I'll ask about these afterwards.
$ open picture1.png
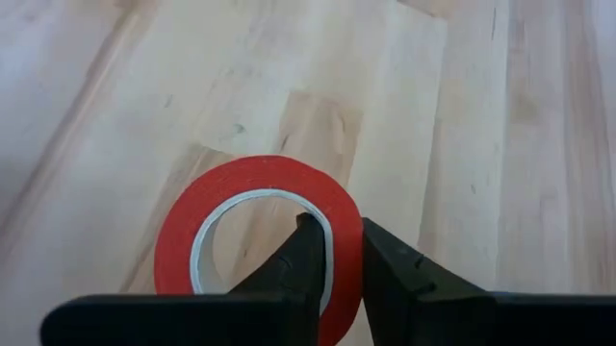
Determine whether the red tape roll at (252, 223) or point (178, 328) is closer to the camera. Point (178, 328).
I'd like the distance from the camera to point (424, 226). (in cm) Around 17.3 centimetres.
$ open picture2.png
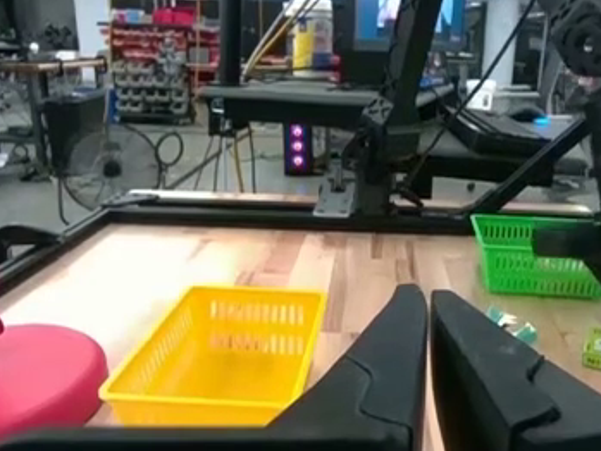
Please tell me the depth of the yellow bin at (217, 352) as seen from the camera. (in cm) Its depth is about 46.5 centimetres.
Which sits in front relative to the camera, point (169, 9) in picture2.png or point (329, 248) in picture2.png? Closer: point (329, 248) in picture2.png
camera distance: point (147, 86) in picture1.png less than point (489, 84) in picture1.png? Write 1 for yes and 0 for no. 1
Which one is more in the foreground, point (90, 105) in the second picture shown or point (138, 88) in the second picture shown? Point (90, 105) in the second picture shown is closer to the camera.
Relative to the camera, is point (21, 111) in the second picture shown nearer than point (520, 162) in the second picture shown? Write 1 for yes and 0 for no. 0
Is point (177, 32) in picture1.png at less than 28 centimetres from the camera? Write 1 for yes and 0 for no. 1
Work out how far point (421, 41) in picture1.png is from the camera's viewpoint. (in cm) Point (421, 41) in picture1.png sits about 21.3 centimetres away.
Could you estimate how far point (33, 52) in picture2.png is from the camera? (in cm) I'd estimate 377.4 centimetres.
